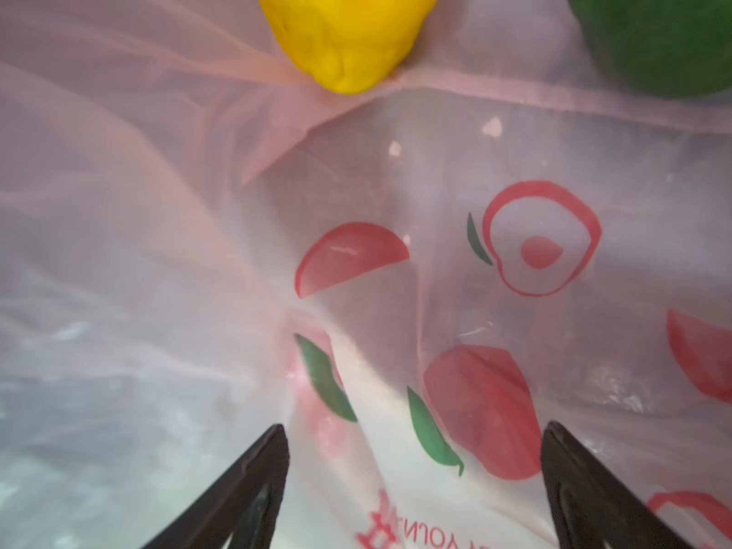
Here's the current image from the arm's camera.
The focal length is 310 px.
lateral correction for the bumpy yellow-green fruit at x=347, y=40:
2.2 centimeters to the left
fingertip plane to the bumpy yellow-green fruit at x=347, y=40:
8.0 centimeters
